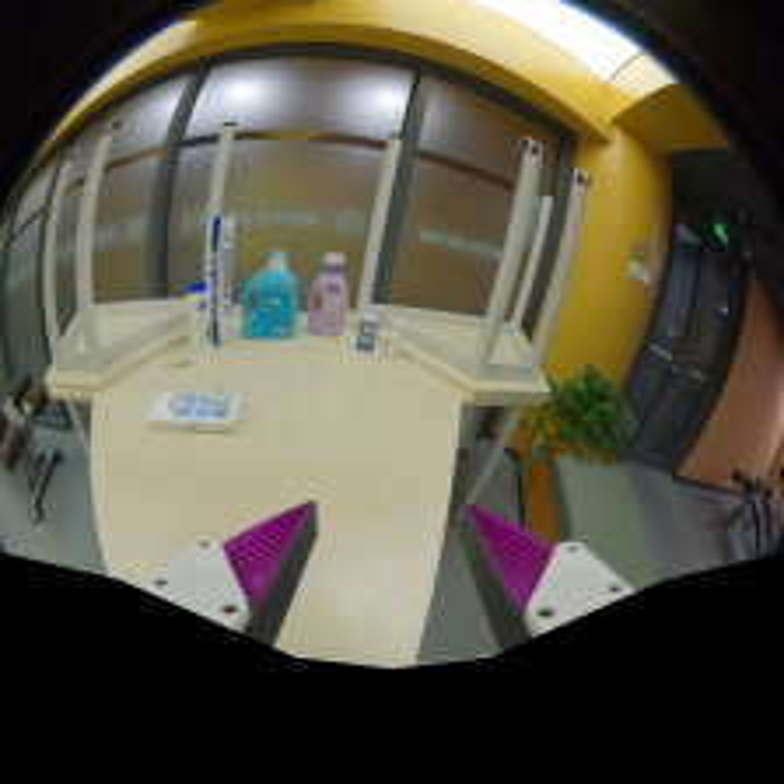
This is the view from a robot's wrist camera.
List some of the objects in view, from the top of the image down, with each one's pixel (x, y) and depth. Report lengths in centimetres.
- blue toothpaste box: [222, 232], 64.2 cm
- purple detergent bottle: [330, 295], 92.4 cm
- blue detergent bottle: [271, 299], 83.8 cm
- small white bottle: [201, 320], 71.8 cm
- small white bottle: [393, 348], 91.5 cm
- green potted plant: [582, 418], 115.6 cm

